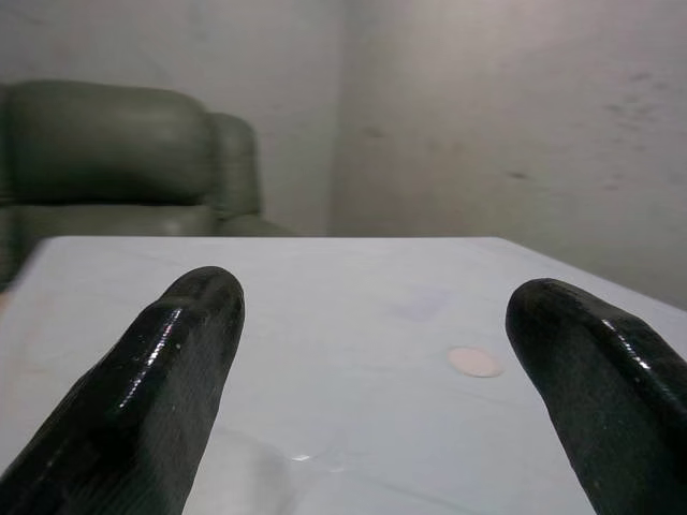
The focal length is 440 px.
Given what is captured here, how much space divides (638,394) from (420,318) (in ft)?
1.334

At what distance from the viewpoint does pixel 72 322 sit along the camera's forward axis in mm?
372

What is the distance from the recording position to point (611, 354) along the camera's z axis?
69 mm

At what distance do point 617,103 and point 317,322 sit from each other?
0.753 m

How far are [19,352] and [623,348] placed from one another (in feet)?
1.275

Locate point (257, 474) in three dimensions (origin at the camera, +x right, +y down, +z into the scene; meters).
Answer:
(-0.050, 0.123, 0.240)

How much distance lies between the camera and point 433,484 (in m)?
0.248

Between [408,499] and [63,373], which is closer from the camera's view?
[408,499]

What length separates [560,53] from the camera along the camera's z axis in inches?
33.66

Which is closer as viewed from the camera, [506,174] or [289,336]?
[289,336]

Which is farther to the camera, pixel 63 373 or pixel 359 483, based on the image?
pixel 63 373

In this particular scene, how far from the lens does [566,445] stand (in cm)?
8.2

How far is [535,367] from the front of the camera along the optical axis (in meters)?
0.092

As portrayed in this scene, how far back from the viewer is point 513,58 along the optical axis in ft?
3.029

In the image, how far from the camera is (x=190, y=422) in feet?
0.236

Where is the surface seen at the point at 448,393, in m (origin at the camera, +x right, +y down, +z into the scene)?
(0.080, 0.109, 0.339)

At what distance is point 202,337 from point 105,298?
405 millimetres

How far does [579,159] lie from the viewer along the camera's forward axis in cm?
84.4

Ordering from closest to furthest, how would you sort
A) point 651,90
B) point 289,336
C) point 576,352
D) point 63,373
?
point 576,352, point 63,373, point 289,336, point 651,90

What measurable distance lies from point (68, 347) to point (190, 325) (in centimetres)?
33.3

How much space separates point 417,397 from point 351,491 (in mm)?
107

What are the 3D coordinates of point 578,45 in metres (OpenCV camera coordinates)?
(0.450, -0.408, 0.838)

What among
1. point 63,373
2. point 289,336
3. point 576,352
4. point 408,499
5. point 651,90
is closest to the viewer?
point 576,352
